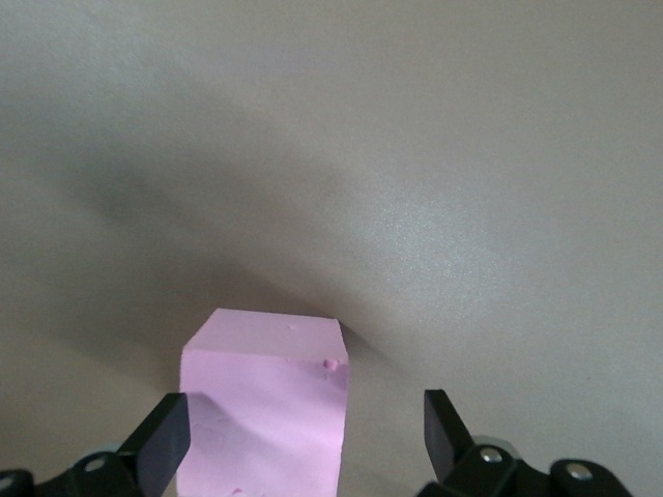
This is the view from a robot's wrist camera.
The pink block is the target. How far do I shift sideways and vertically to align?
1.5 centimeters left and 1.4 centimeters up, roughly.

